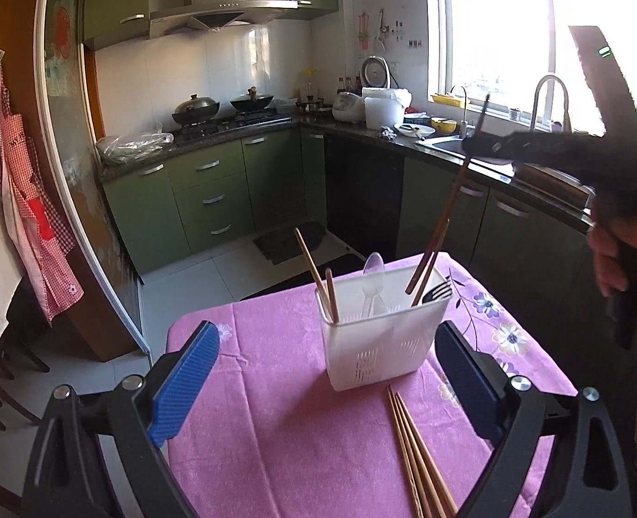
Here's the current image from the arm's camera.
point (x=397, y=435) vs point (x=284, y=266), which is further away point (x=284, y=266)
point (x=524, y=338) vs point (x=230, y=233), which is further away point (x=230, y=233)
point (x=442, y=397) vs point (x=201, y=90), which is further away point (x=201, y=90)
